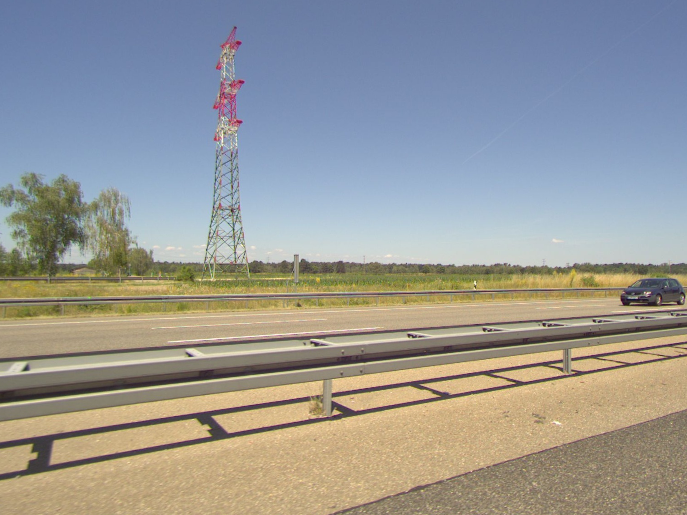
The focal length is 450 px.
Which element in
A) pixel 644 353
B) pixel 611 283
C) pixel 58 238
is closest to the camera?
pixel 644 353

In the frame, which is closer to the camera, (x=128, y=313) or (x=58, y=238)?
(x=128, y=313)

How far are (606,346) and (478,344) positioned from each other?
190 inches

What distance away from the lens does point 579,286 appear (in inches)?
1446

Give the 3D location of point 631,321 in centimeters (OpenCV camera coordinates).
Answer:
(437, 93, 684)

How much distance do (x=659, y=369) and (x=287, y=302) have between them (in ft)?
69.1

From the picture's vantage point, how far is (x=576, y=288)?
40163mm

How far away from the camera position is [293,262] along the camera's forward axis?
986 inches

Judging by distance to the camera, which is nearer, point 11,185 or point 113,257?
point 11,185

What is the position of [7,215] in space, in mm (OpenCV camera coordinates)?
(-31766, -3797, 42267)

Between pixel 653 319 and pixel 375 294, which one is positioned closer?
pixel 653 319

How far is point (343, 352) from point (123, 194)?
2250 inches

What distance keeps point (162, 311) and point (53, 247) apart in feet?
96.8

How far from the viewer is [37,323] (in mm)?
14265

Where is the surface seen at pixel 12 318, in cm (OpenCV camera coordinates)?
(-1217, 215, 1642)

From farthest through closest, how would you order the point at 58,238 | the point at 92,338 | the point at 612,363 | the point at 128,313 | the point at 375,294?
the point at 58,238, the point at 375,294, the point at 128,313, the point at 92,338, the point at 612,363

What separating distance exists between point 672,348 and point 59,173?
1888 inches

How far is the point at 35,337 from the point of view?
1054 centimetres

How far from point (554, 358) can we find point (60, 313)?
18.3m

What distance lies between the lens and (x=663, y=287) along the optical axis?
2469 centimetres

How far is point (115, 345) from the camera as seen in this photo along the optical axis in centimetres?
910

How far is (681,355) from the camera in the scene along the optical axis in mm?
7620

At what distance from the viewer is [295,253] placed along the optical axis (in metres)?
24.9
